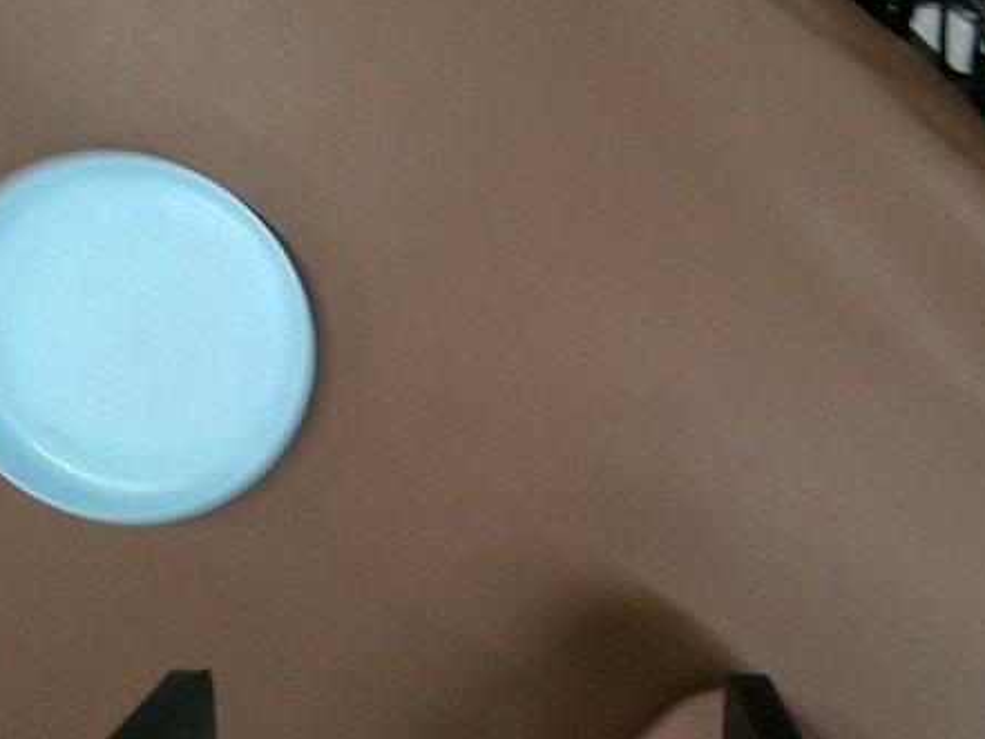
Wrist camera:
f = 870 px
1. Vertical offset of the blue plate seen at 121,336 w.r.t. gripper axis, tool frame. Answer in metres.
up 0.067 m
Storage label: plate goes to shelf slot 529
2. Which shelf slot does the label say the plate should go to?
Slot 529
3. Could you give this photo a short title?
Pale Blue Plate on Brown
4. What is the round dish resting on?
The light blue plate is resting on a brown surface.
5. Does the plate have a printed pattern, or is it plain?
It's plain, with no printed pattern.
